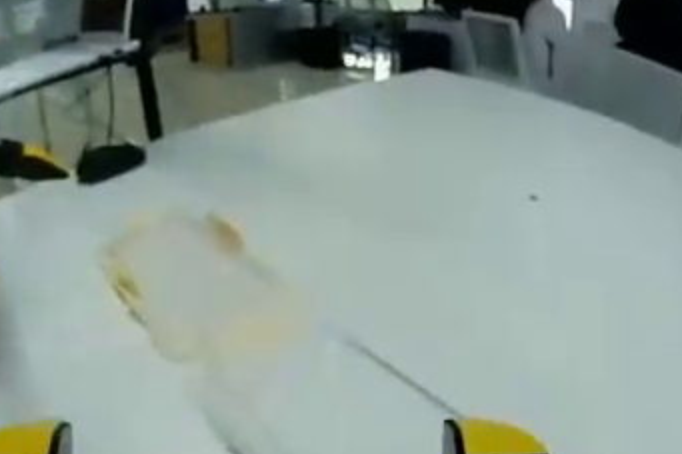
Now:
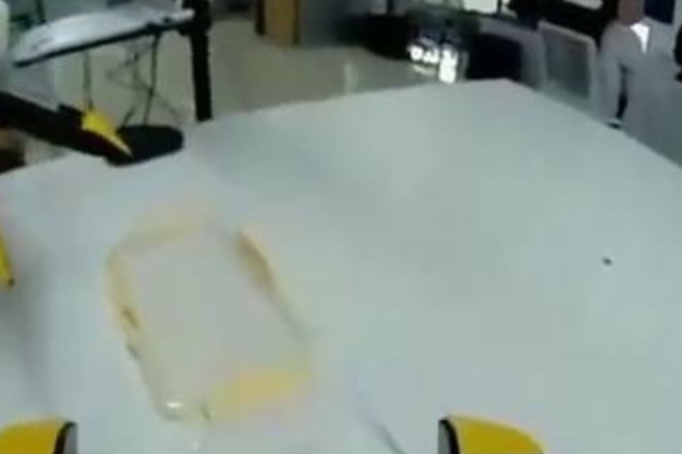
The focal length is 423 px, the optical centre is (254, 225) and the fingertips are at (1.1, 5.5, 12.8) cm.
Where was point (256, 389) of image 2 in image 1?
[247, 330]
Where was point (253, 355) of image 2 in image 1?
[241, 305]
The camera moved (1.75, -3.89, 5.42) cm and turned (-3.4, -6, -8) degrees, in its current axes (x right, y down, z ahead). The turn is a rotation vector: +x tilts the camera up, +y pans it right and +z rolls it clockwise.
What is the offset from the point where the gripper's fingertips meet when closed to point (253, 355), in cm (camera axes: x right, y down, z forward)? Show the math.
In image 1: (241, 305)
Lens distortion: small
Without the rotation = (241, 305) rotated by (3.4, 6, 8) degrees = (276, 280)
Disparity in y = 280 - 355 = -75 px
Pixels from centre = 280 - 225 = 55 px
Depth = (focal length · move down - pixels from centre · move ahead) / disparity = (423 · (-3.89) - 55 · 5.42) / (-75) = (-1645.47 - 298.1) / (-75) = -1943.57 / (-75) = 25.9 cm
Right of the camera ≈ -0.1 cm
Down from the camera ≈ 8.3 cm
Offset = (right, down, depth) - fingertips = (-0.1, 8.3, 25.9) - (1.1, 5.5, 12.8) = (-1.2, 2.8, 13.1) cm
Between the fingers? no
